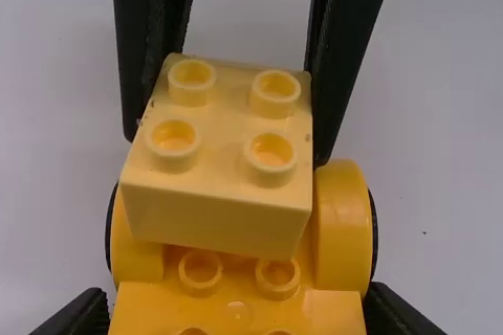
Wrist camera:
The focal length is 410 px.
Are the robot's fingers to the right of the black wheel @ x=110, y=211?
Yes.

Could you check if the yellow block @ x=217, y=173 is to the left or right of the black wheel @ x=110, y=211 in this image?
Right.

